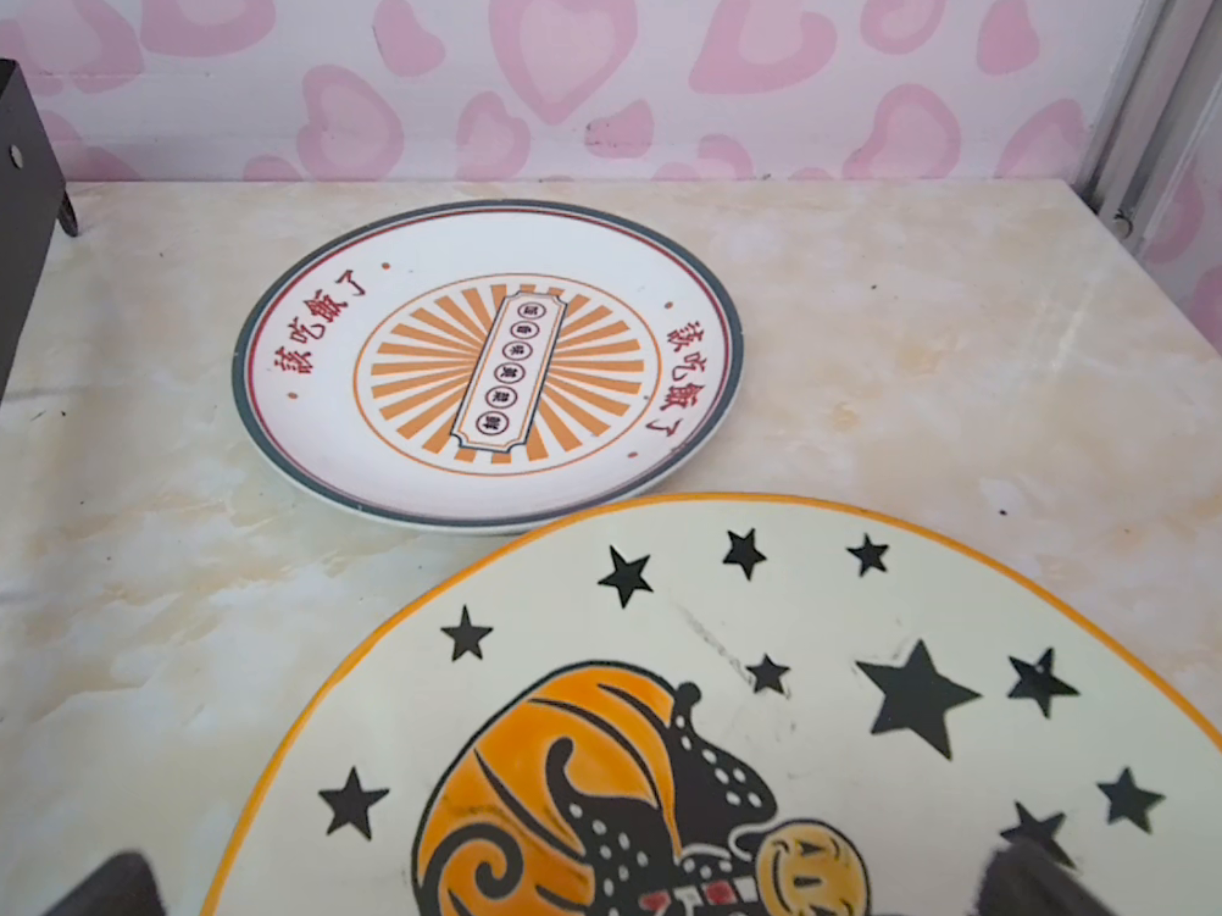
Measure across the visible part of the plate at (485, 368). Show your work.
True size ≈ 17.3 cm
Edge pixels: (233, 365), (740, 365)
Size in pixels = 740 − 233 = 507 px
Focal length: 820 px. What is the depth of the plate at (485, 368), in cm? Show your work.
Distance = focal length × true size ÷ size in pixels = 820 × 17.3 ÷ 507 = 28.0 cm
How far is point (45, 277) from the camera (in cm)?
35.1
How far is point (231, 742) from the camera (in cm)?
20.3
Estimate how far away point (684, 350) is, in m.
0.299
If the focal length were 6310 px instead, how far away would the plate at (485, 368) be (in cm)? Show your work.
Distance = focal length × true size ÷ size in pixels = 6310 × 17.3 ÷ 507 = 215.3 cm
